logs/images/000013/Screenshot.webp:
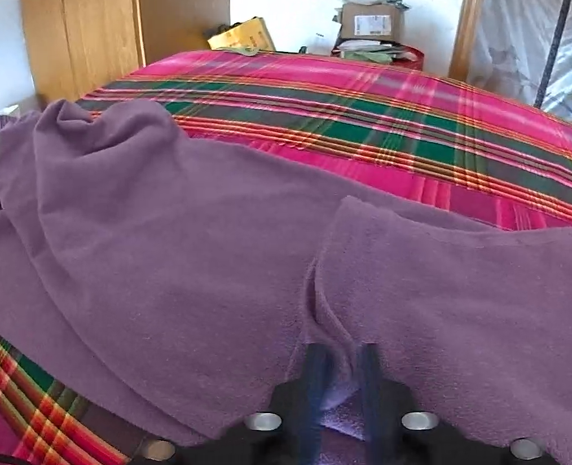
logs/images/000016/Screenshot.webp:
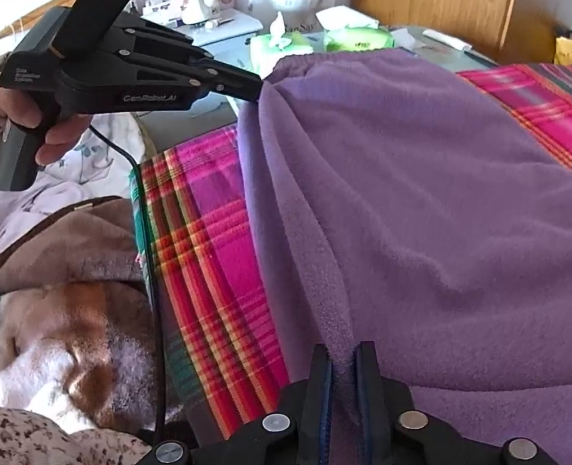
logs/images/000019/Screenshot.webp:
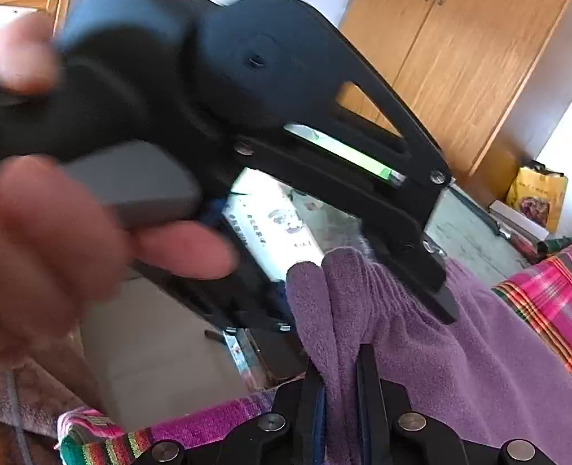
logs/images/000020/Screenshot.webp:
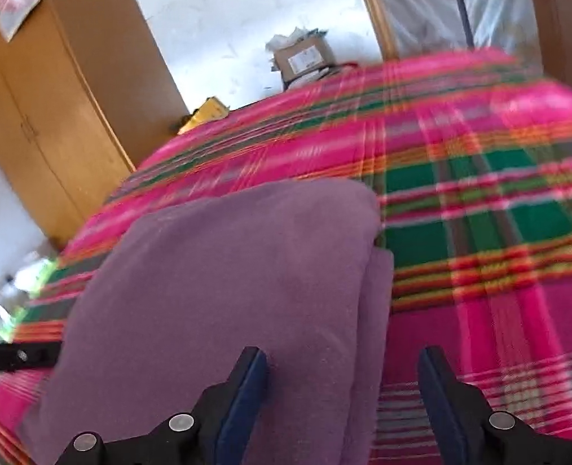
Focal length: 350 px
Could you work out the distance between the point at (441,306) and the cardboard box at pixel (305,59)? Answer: Roughly 133.2 centimetres.
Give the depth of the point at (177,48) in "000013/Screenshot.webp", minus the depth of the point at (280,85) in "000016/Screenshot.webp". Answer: 88.8 centimetres.
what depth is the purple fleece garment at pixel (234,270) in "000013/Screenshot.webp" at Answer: Roughly 16.8 centimetres.
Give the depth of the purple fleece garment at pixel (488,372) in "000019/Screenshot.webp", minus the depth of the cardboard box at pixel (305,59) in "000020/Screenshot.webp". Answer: -114.1 centimetres.
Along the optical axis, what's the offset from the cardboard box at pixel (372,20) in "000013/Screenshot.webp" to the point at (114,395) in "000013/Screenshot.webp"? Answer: Roughly -89.4 centimetres.
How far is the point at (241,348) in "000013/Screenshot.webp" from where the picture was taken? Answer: Roughly 13.7 centimetres.
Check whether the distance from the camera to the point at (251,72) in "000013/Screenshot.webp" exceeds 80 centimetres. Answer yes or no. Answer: No.
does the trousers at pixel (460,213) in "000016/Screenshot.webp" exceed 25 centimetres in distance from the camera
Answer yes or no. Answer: No.
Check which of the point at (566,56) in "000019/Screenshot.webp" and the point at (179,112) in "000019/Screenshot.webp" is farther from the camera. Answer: The point at (566,56) in "000019/Screenshot.webp".
